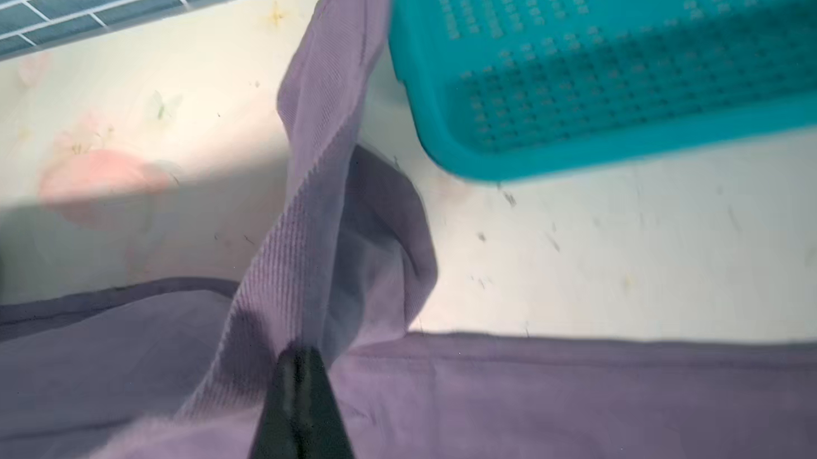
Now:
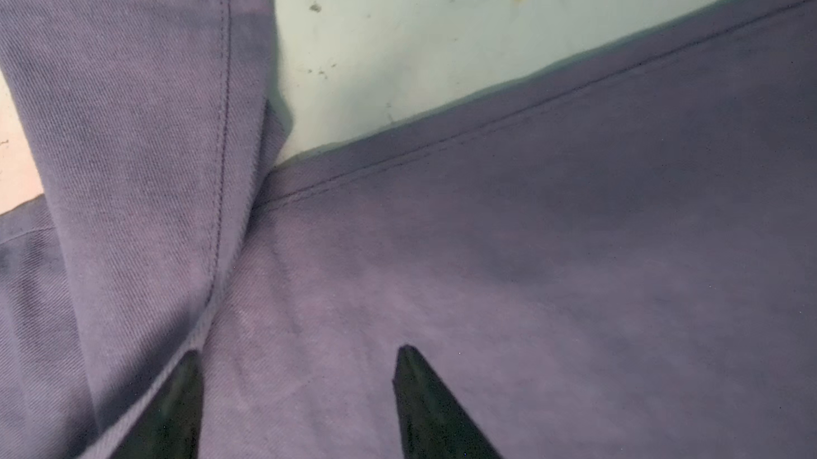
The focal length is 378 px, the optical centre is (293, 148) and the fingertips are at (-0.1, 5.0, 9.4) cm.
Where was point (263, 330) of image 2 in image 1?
[411, 450]
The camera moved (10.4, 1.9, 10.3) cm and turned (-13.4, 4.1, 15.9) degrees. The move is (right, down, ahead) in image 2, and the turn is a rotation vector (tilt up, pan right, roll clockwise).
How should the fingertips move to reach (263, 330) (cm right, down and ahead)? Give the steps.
In image 1: (411, 450)
Lens distortion: small
Without the rotation = (411, 450) rotated by (13.4, -4.1, -15.9) degrees = (424, 290)
Disparity in x = 424 − 263 = 161 px
Pixels from centre = 424 − 293 = 131 px
Depth = (focal length × move right − pixels from centre × move ahead) ÷ disparity = (378 × 10.4 − 131 × 10.3) ÷ 161 = (3931.2 − 1349.3) ÷ 161 = 2581.9 ÷ 161 = 16.0 cm
Right of the camera ≈ -1.3 cm
Down from the camera ≈ 7.2 cm
Offset = (right, down, depth) − fingertips = (-1.3, 7.2, 16.0) − (-0.1, 5.0, 9.4) = (-1.2, 2.2, 6.6) cm
Would the fingertips close on that exact spot? no
